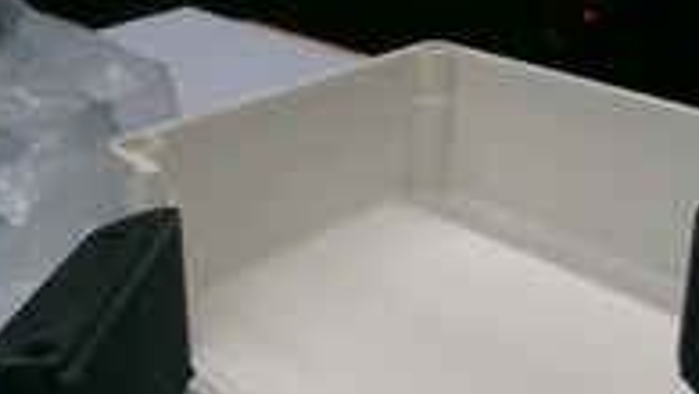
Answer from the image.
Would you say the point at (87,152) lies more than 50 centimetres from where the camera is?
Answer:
No
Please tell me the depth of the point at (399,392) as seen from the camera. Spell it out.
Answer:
Twenty-nine centimetres
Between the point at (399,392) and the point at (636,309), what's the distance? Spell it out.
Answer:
Twelve centimetres
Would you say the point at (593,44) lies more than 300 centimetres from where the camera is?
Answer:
No
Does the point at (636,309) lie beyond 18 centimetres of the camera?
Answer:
Yes
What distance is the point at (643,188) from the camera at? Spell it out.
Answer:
Thirty-four centimetres
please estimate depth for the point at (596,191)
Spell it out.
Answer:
Thirty-five centimetres
